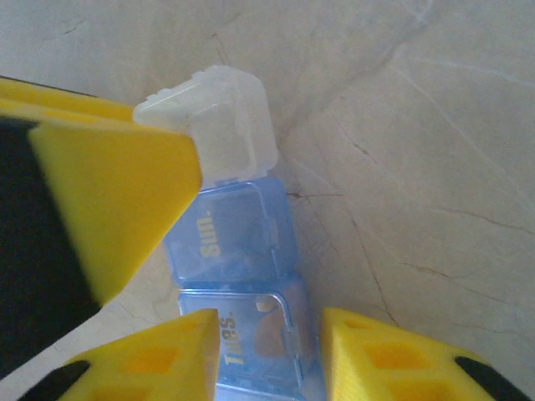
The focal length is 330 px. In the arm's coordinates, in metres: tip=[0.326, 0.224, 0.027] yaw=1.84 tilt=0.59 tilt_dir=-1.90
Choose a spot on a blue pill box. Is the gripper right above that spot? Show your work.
Blue pill box: at (235, 237)
Spot straight below the gripper: (269, 324)
Gap right in the picture: about -0.010 m
Gap up in the picture: about 0.024 m
Picture right, in the arm's axes = (cos(yaw), sin(yaw)) = (cos(1.84), sin(1.84)) = (-0.266, 0.964)
Picture up, in the arm's axes = (-sin(yaw), cos(yaw)) = (-0.964, -0.266)
Move = gap right * picture right + gap up * picture up = -0.010 * (-0.266, 0.964) + 0.024 * (-0.964, -0.266) = (-0.020, -0.016) m
Target = tip + move = (0.326, 0.224) + (-0.020, -0.016) = (0.306, 0.208) m
Length of the move = sqrt((-0.020)^2 + (-0.016)^2) = 0.026 m
Lined up (within 0.02 m)? 0.026 >= 0.02, so no
